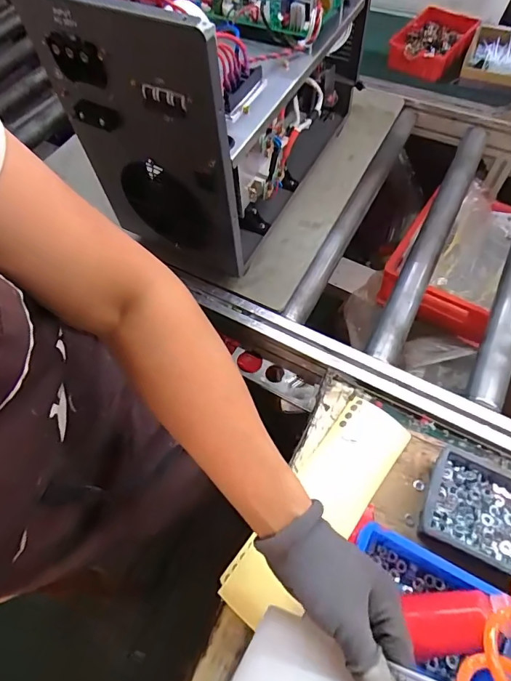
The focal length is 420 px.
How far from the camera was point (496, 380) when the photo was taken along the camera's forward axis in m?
0.59

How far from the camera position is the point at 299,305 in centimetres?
66.3

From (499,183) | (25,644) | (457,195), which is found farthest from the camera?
(25,644)

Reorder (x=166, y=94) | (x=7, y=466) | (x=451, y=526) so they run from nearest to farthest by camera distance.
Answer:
(x=7, y=466), (x=166, y=94), (x=451, y=526)

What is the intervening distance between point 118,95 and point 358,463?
19.59 inches

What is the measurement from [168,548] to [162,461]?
80.5 cm

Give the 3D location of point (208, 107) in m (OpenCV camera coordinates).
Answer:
(-0.047, -0.229, 0.387)

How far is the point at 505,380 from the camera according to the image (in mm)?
592

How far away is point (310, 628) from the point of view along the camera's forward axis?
1.098 ft

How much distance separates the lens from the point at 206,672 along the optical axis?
0.44 metres

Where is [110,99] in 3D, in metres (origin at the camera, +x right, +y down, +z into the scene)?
(-0.162, -0.270, 0.440)

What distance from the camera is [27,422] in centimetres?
26.8

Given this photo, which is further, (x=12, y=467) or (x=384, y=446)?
(x=384, y=446)

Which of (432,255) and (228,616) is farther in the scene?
(432,255)

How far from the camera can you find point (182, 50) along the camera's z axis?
13.48 inches

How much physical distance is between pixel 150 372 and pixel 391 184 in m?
1.41

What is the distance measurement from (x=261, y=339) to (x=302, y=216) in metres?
0.24

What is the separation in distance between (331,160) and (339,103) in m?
0.13

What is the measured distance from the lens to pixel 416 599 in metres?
0.42

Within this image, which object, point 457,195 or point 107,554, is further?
point 107,554

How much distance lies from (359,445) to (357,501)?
6.2 cm

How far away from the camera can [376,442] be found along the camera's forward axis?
511 millimetres

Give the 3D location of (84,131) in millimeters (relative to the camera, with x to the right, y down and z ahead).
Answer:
(-221, -271, 513)
